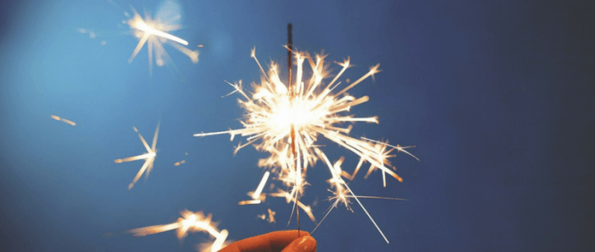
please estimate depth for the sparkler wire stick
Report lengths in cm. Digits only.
22.1
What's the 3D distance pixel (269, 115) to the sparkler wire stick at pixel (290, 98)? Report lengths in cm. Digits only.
2.4
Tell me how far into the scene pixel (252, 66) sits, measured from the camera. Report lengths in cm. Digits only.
24.7
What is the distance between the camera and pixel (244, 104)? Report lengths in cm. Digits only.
24.8
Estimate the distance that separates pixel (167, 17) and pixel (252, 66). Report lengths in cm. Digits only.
7.5
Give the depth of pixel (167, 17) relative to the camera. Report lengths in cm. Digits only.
25.3
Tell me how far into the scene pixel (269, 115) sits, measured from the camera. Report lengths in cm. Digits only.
23.6
